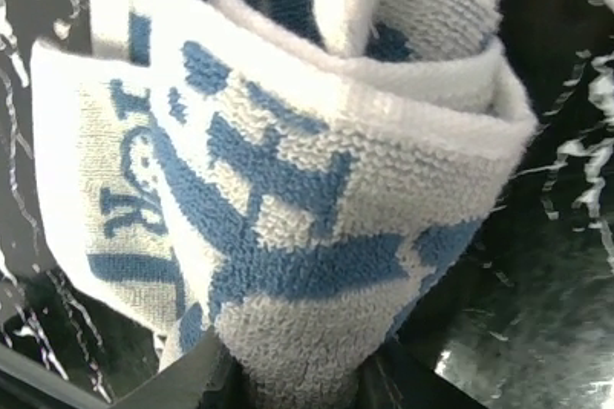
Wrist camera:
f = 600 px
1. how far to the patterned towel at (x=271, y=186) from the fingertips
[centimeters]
6.9
